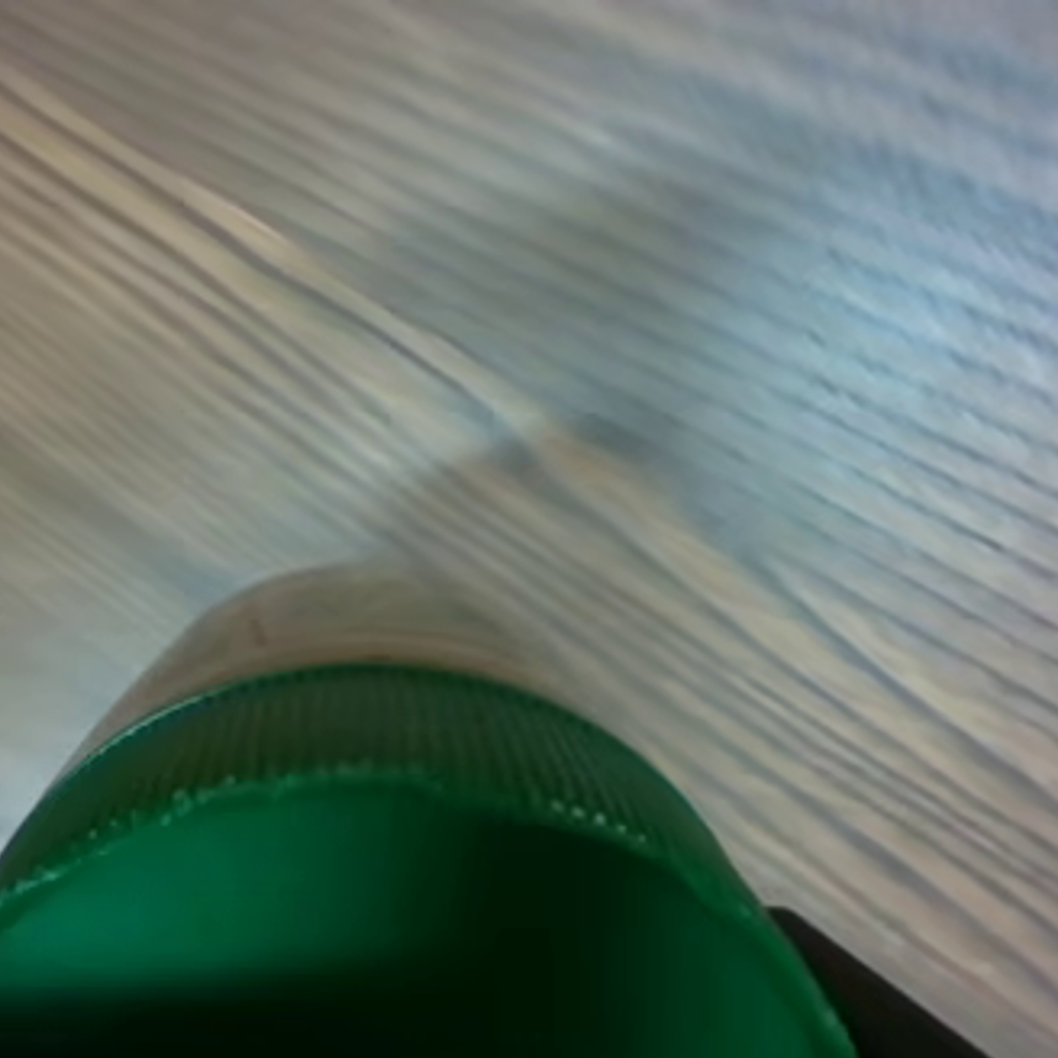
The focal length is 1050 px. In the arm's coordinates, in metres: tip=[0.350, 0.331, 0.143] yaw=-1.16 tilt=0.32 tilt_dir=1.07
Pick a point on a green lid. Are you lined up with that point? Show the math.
Green lid: pixel (366, 930)
Spot straight below the gripper: (515, 622)
Gap right in the image ≈ 0.005 m (measured parallel to the ground, though from here the point appears left of the landing spot)
Gap up in the image ≈ 0.017 m (measured parallel to the ground, though from here the point appears below the landing spot)
Image right, in the arm's axes = (cos(yaw), sin(yaw)) = (cos(-1.16), sin(-1.16)) = (0.399, -0.917)
Image up, in the arm's axes = (-sin(yaw), cos(yaw)) = (0.917, 0.399)
Move = gap right · image right + gap up · image up = 0.005 · (0.399, -0.917) + 0.017 · (0.917, 0.399) = (0.018, 0.002) m
Goal = tip + move = (0.350, 0.331) + (0.018, 0.002) = (0.368, 0.333) m
Distance to move = √(0.018² + 0.002²) = 0.018 m
Lined up (within 0.02 m)? 0.018 < 0.02, so yes
